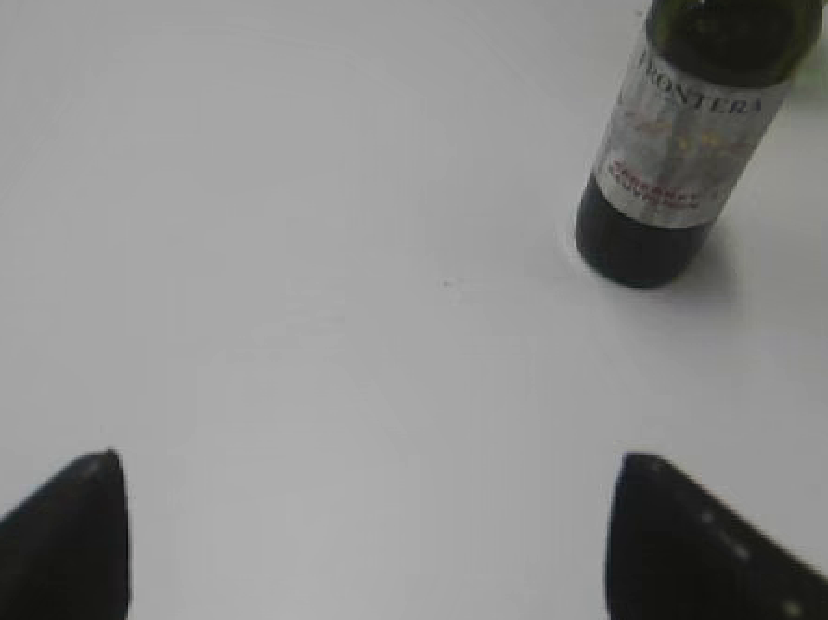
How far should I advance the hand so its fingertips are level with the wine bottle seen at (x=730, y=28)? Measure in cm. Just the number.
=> 23.5
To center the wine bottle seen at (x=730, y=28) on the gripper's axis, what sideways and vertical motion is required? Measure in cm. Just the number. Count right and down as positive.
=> 13.1, -4.2
